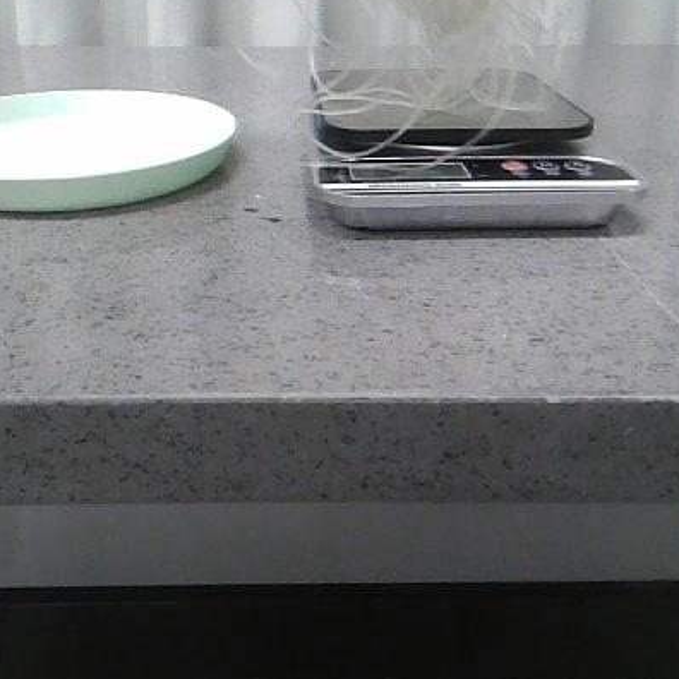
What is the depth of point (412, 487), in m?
0.269
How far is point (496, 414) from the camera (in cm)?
25.9
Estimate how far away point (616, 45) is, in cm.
91.2
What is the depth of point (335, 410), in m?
0.258
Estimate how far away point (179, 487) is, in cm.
26.9
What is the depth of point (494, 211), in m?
0.363
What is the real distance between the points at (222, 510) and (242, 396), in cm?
5.8
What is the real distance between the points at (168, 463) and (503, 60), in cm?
76.8
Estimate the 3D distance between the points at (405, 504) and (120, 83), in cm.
74.4
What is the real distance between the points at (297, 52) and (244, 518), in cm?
63.4
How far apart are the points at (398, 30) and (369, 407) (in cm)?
71.0
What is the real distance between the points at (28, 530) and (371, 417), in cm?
13.1
